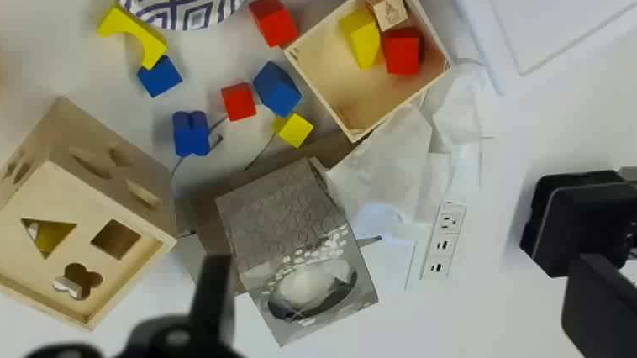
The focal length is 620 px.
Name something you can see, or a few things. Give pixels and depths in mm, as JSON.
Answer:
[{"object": "small wooden tray", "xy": [332, 68], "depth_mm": 675}]

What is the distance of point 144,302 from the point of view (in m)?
0.772

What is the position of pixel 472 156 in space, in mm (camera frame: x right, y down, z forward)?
(192, -27, 788)

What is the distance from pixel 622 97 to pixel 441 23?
0.282 meters

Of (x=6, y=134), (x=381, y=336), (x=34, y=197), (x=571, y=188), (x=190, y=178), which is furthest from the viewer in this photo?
(x=381, y=336)

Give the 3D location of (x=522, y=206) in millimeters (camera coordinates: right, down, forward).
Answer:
(278, 38, 862)

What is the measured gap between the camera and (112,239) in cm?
60.9

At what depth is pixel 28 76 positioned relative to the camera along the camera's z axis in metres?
0.605

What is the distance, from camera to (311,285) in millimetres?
660

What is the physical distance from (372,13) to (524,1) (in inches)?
6.12

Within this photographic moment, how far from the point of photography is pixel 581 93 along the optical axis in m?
0.792

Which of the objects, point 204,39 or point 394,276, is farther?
point 394,276

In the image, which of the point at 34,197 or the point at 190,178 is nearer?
the point at 34,197

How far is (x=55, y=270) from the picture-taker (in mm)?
592

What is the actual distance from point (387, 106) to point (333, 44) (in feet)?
0.300

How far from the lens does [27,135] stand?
0.631 m

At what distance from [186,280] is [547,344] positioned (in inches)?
24.54

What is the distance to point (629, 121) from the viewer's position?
2.744 ft
